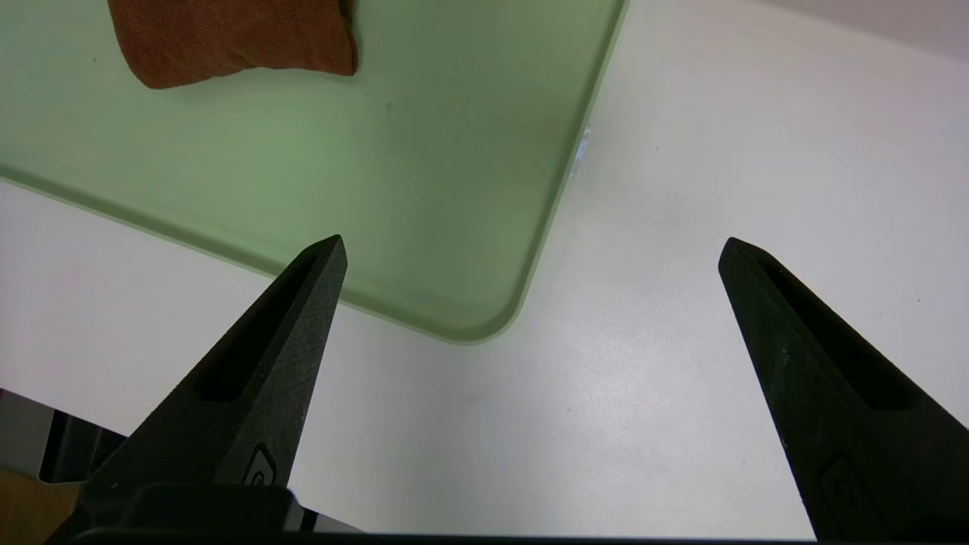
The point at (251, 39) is 1.8 in above the table.
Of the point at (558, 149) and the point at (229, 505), the point at (229, 505) is higher.
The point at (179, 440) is 8.9 in above the table.
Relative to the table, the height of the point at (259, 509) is 9.3 in.
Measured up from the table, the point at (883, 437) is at 8.6 in.
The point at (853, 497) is 8.5 in above the table.
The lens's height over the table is 11.2 in.
